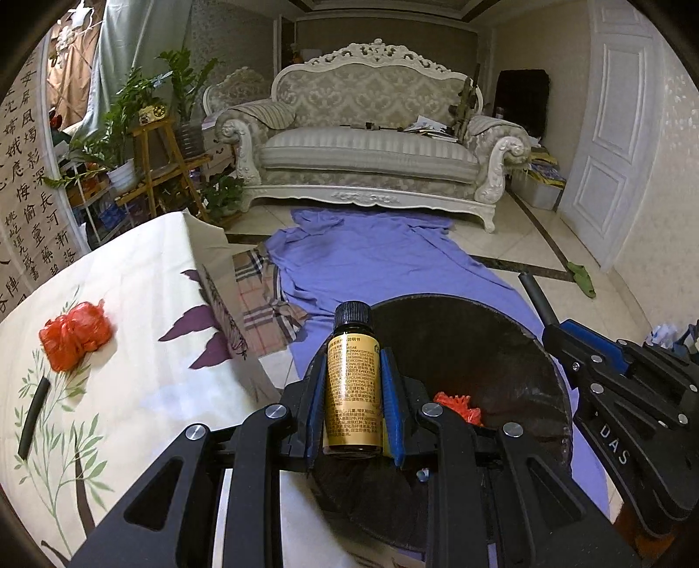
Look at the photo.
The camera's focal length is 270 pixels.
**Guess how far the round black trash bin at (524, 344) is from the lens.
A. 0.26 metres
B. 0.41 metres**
A

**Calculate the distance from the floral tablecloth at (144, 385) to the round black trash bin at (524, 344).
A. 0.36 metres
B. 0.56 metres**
A

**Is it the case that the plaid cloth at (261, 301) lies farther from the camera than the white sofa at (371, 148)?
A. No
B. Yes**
A

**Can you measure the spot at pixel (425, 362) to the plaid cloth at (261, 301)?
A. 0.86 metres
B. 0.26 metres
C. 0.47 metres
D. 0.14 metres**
A

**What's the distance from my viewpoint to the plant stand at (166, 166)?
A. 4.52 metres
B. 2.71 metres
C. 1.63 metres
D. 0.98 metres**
D

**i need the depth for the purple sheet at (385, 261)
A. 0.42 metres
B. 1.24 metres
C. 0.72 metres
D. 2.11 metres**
B

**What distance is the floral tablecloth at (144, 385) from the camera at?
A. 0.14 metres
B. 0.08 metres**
A

